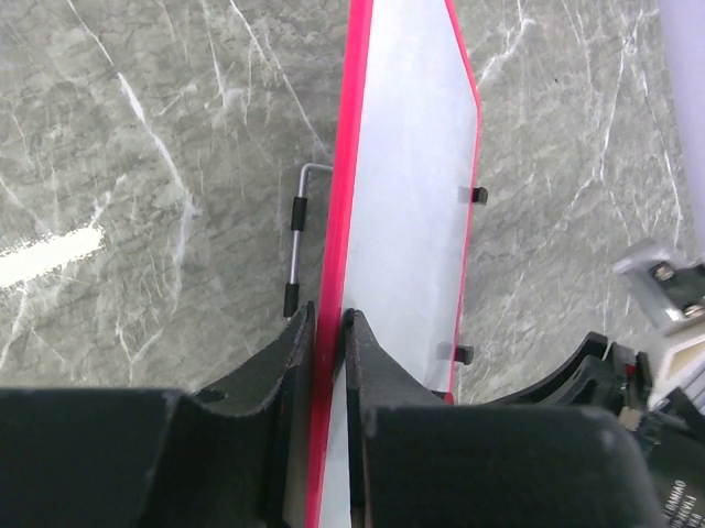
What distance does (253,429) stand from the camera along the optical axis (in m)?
0.052

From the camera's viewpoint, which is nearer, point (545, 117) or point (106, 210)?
point (106, 210)

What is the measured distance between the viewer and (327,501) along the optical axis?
145 mm

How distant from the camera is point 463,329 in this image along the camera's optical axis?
0.423 meters

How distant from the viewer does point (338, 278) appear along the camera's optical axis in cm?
13.4

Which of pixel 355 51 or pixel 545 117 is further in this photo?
pixel 545 117

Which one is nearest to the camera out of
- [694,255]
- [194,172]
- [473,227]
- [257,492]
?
[257,492]

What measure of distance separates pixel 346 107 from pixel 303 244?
0.217m

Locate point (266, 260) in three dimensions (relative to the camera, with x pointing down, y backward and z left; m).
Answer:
(-0.005, -0.330, 0.065)

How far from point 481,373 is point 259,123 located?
1.040ft

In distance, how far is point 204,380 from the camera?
31.4cm

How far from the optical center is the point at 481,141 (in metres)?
0.422

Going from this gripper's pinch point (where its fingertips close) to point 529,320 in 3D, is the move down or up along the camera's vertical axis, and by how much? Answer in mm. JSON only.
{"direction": "down", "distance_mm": 41}

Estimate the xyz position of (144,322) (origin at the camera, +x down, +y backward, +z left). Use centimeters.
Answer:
(3.8, -29.4, 14.1)

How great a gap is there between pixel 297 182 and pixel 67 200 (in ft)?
0.511

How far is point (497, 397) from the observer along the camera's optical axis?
17.73 inches

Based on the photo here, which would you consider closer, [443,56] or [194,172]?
[443,56]

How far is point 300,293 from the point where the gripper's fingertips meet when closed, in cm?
19.8

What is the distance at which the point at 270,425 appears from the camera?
62 mm

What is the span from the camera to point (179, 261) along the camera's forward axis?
0.302m

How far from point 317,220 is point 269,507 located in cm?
28.7

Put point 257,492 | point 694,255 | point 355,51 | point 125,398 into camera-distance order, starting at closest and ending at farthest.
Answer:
1. point 125,398
2. point 257,492
3. point 355,51
4. point 694,255

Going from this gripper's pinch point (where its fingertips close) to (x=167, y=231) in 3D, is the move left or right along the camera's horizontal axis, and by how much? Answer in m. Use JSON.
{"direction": "left", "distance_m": 0.121}

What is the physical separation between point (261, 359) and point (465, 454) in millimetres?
72

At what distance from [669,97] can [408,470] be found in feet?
2.363

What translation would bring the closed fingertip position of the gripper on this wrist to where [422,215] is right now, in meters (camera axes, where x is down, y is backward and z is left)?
(-0.044, -0.071, -0.042)

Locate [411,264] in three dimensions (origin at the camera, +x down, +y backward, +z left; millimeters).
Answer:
(-1, -213, -30)
